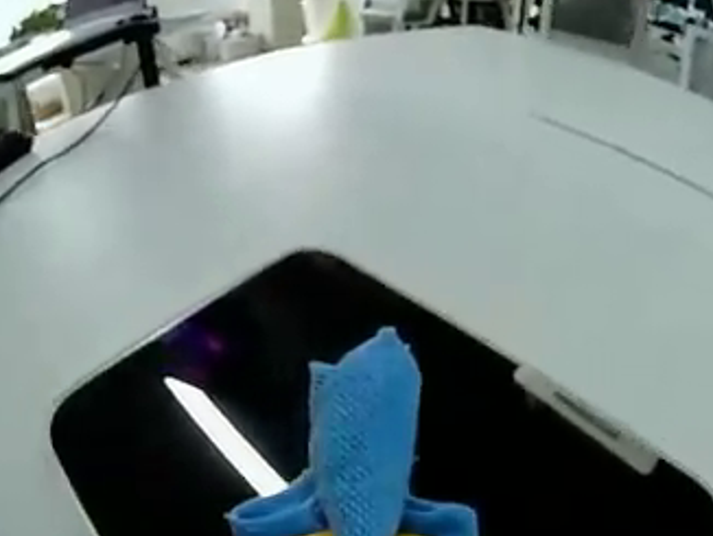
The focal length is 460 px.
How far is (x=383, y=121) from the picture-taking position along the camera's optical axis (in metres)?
0.411

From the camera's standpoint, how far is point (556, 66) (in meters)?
0.695

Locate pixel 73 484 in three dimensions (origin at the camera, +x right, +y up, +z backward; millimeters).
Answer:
(-104, -76, -132)

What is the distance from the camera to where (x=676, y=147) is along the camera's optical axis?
0.423 metres

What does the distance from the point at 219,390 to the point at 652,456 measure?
0.559 feet

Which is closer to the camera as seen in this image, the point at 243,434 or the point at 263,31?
the point at 243,434

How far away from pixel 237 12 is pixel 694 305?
5025 mm

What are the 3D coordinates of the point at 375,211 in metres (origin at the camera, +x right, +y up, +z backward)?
(0.011, 0.035, -0.281)

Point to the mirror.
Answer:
[141, 429]

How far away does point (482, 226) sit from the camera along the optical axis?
0.267m

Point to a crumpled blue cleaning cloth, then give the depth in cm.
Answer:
(359, 453), 10.9 cm

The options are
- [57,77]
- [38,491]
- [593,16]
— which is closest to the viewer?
[38,491]

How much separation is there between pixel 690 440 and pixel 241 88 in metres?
0.561

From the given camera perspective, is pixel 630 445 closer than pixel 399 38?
Yes

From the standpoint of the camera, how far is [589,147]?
15.14 inches

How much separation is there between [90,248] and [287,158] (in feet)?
0.526

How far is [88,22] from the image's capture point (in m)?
0.681

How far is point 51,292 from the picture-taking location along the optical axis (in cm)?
23.0

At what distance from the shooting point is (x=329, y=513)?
0.332ft
